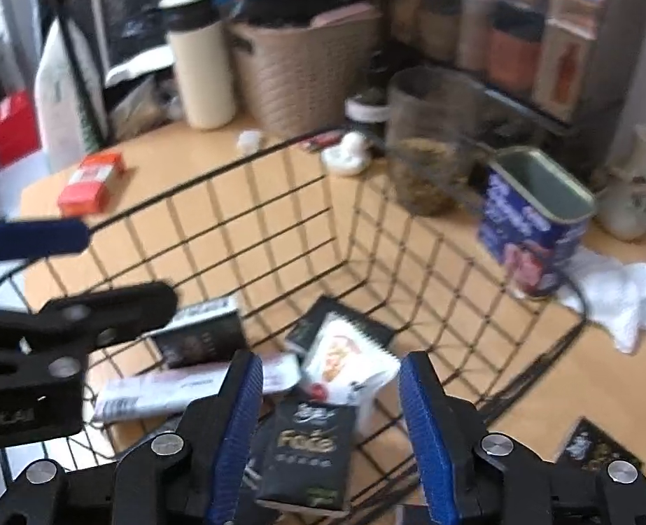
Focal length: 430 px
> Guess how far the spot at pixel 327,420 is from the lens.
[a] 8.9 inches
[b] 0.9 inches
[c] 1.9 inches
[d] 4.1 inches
a
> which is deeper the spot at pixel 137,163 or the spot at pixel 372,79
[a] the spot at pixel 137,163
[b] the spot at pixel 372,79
a
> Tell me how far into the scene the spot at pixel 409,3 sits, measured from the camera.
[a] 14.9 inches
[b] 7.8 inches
a
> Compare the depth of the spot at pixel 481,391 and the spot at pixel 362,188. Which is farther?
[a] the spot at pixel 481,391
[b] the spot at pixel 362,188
b
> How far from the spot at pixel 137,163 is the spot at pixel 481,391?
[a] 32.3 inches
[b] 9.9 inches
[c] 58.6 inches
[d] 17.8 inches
d
